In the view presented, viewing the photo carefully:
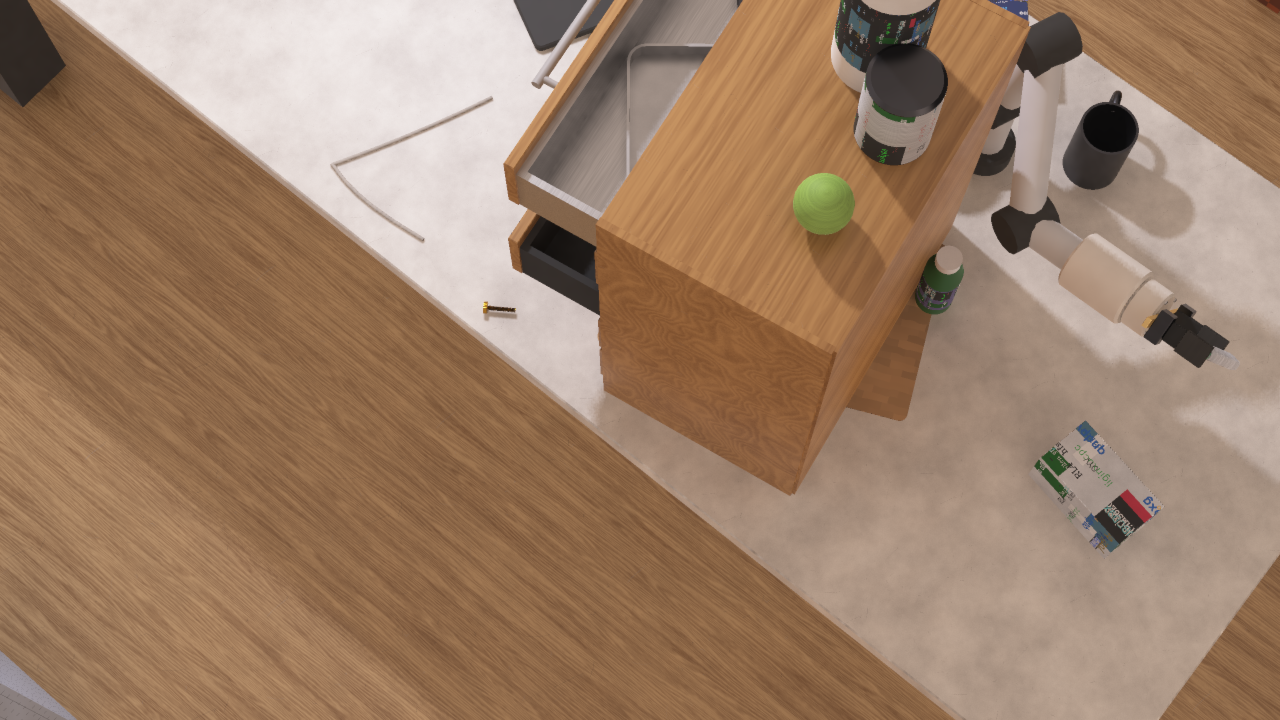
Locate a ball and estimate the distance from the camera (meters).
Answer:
(823, 203), 1.744 meters

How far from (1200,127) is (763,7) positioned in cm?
146.5

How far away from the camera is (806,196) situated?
1.751 metres

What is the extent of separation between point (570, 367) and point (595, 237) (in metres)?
0.421

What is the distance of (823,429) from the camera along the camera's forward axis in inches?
82.86

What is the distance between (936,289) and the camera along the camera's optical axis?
2220 millimetres

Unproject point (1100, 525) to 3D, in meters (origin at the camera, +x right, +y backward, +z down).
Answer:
(0.512, -2.139, 0.184)

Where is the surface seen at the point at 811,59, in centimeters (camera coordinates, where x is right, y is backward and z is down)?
(16.5, -185.3, -29.0)

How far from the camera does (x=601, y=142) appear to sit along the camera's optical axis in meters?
1.927

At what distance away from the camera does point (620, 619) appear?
284.1cm

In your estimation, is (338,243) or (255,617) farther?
(338,243)

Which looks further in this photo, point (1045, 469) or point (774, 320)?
point (1045, 469)

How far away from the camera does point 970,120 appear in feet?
6.010

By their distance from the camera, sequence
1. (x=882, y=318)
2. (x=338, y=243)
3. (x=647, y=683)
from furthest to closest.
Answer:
(x=338, y=243), (x=647, y=683), (x=882, y=318)

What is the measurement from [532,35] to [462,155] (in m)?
0.180

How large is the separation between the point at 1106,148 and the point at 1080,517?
0.482m

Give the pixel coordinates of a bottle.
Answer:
[940, 280]

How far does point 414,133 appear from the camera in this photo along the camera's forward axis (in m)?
2.366

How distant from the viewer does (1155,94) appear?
312.7 cm
